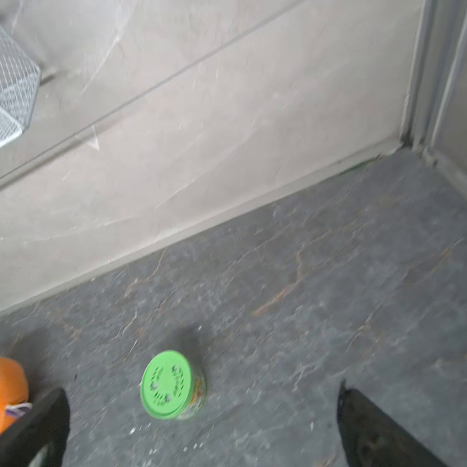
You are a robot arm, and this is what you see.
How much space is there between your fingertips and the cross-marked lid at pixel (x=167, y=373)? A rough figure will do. 262 mm.
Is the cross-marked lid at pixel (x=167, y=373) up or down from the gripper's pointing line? Down.
